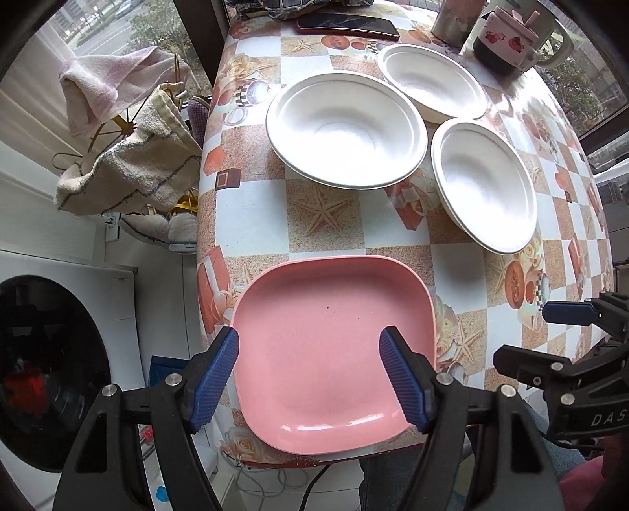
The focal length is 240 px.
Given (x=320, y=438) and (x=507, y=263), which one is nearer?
(x=320, y=438)

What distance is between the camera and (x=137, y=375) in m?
0.632

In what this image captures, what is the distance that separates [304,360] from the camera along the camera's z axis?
16.9 cm

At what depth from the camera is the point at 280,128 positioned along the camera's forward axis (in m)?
0.166

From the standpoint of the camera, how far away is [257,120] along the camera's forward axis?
0.639 feet

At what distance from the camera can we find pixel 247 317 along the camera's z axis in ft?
0.534

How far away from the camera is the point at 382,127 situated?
0.635 feet

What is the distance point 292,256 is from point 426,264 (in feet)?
0.362

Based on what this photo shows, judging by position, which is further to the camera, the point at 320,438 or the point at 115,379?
the point at 115,379

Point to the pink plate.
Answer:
(334, 353)

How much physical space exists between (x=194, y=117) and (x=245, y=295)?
0.594 meters

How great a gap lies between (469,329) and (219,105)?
13.00 inches

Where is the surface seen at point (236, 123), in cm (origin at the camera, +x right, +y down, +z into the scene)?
(-7.0, -13.7, 19.4)

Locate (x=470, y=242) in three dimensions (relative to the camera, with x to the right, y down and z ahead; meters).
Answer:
(0.146, -0.023, 0.189)

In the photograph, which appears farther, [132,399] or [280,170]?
[280,170]

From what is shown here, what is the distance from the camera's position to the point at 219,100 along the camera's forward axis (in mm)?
204

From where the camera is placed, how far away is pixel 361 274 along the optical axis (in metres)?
0.173

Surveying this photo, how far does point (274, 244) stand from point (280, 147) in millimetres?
73
